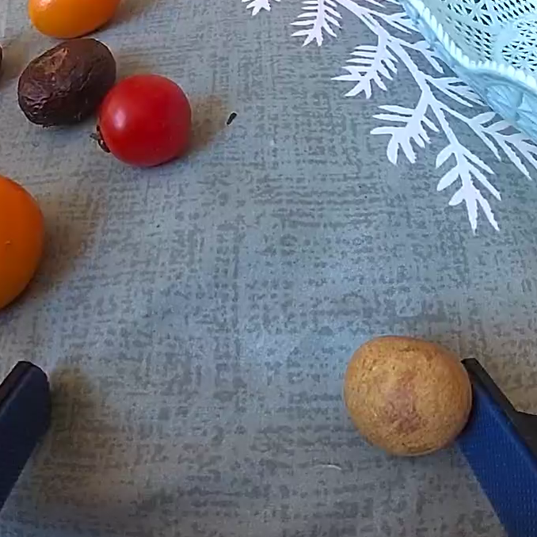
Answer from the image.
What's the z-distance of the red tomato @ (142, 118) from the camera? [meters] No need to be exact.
I'd say 0.14 m.
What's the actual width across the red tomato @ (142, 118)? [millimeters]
It measures about 28 mm.
